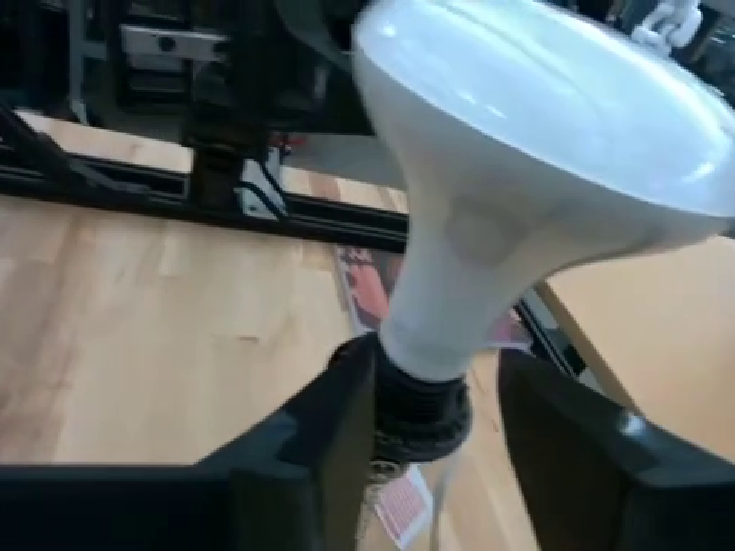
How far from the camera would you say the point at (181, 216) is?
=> 542 millimeters.
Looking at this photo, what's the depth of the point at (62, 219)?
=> 489 millimeters.
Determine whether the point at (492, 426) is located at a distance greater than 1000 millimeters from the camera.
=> No.
